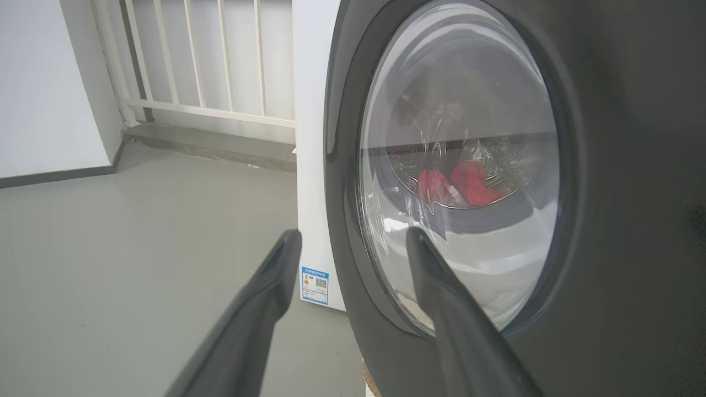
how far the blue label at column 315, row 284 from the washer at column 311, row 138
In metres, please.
0.361 m
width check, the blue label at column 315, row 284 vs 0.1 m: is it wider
No
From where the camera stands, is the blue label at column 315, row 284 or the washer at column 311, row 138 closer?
The washer
